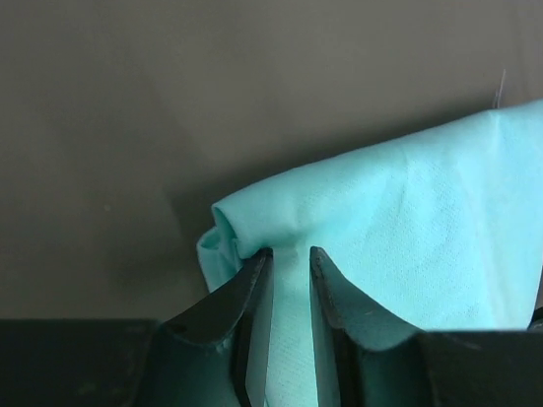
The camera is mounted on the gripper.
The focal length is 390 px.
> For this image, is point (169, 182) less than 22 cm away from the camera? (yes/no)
Yes.
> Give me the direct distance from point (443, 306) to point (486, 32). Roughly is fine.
Roughly 16 cm.
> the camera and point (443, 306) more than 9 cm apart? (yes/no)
Yes.
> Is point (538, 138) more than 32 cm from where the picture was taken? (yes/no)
No.
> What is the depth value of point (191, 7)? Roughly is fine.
Roughly 13 cm.
